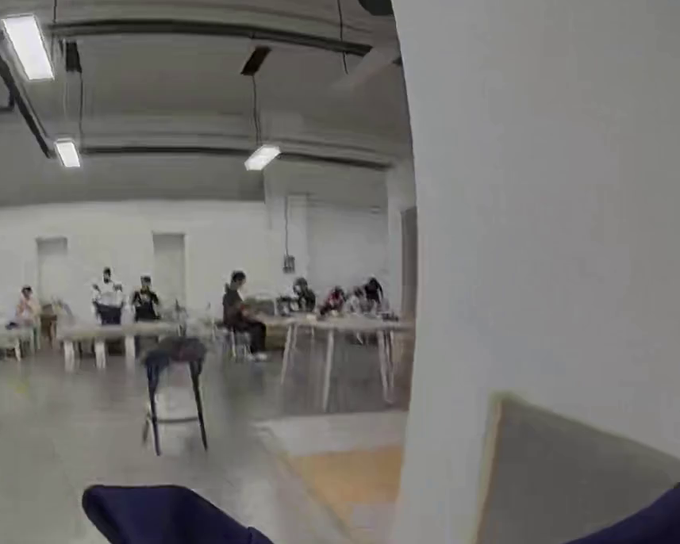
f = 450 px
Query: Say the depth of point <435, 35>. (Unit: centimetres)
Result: I'd say 129.3 cm.
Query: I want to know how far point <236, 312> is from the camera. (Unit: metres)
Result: That's 6.817 m.
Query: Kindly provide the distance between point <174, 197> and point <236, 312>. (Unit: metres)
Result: 3.031 m or so.
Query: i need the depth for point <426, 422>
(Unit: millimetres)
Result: Looks like 1323 mm.
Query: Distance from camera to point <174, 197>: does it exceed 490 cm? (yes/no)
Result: yes
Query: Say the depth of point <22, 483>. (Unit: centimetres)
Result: Point <22, 483> sits about 182.0 cm away.
